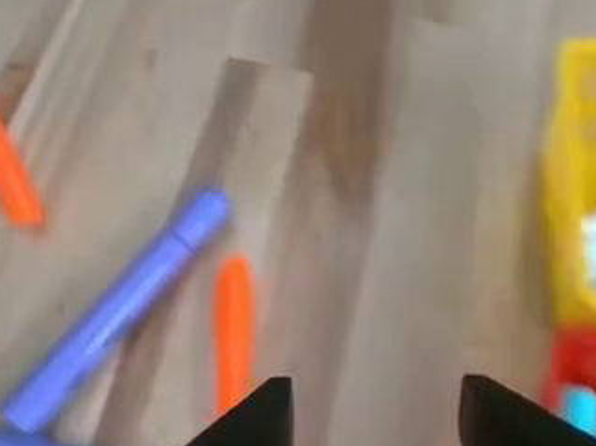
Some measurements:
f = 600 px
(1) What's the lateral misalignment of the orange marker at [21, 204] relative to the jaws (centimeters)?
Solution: left 14.2 centimeters
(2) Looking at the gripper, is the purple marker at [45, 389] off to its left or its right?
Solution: left
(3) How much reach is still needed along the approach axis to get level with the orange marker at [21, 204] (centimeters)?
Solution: around 15.6 centimeters
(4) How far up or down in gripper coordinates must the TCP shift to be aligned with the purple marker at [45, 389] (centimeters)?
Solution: down 5.5 centimeters
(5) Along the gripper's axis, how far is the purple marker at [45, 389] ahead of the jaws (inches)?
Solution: around 3.9 inches
